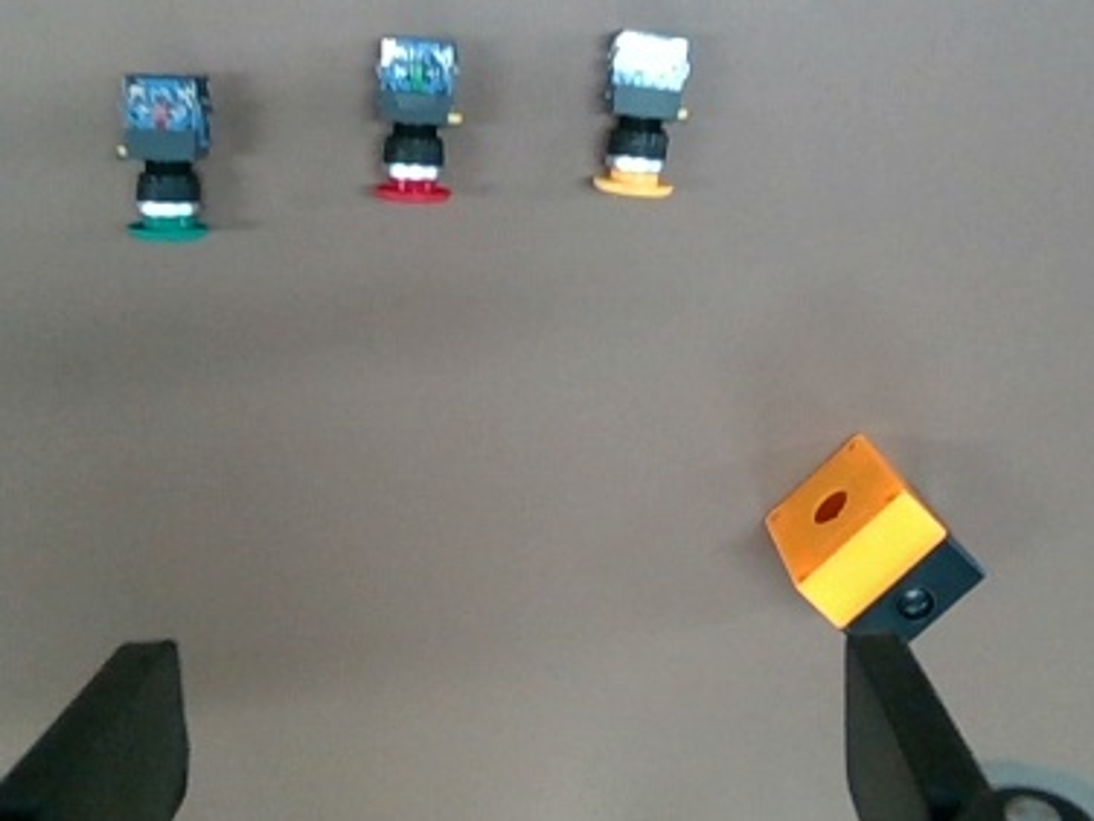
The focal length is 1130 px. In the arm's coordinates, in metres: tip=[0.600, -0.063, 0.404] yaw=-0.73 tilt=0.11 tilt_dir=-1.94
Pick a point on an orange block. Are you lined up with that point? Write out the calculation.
Orange block: at (862, 531)
Where the gripper would land: (526, 186)
Offset right in the image ≈ 0.159 m
Offset up in the image ≈ -0.160 m
Image right, in the arm's axes = (cos(yaw), sin(yaw)) = (cos(-0.73), sin(-0.73)) = (0.745, -0.667)
Image up, in the arm's axes = (-sin(yaw), cos(yaw)) = (0.667, 0.745)
Move = offset right × image right + offset up × image up = 0.159 × (0.745, -0.667) + (-0.160) × (0.667, 0.745) = (0.012, -0.225) m
Target = tip + move = (0.600, -0.063) + (0.012, -0.225) = (0.612, -0.288) m
Length of the move = √(0.012² + (-0.225)²) = 0.225 m
Lined up (within 0.02 m)? 0.225 ≥ 0.02, so no
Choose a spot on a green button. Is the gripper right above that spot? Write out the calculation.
Green button: at (170, 149)
Where the gripper would land: (526, 186)
Offset right in the image ≈ -0.164 m
Offset up in the image ≈ 0.025 m
Image right, in the arm's axes = (cos(yaw), sin(yaw)) = (cos(-0.73), sin(-0.73)) = (0.745, -0.667)
Image up, in the arm's axes = (-sin(yaw), cos(yaw)) = (0.667, 0.745)
Move = offset right × image right + offset up × image up = -0.164 × (0.745, -0.667) + 0.025 × (0.667, 0.745) = (-0.106, 0.128) m
Target = tip + move = (0.600, -0.063) + (-0.106, 0.128) = (0.494, 0.065) m
Length of the move = √((-0.106)² + 0.128²) = 0.166 m
Lined up (within 0.02 m)? 0.166 ≥ 0.02, so no
